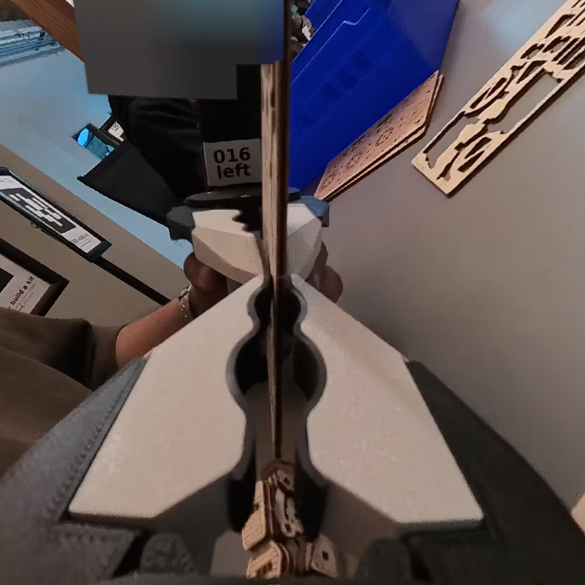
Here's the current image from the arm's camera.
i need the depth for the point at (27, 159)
Approximately 155.6 inches.
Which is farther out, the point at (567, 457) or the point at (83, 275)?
The point at (83, 275) sits farther back.
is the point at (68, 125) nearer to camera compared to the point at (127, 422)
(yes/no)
no
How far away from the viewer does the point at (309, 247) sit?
It's about 7.3 inches away.
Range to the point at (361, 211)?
Somewhere near 15.6 inches.
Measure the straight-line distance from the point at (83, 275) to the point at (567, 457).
Roughly 172.0 inches in a straight line.
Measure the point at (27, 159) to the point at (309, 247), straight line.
Somewhere around 182.6 inches.
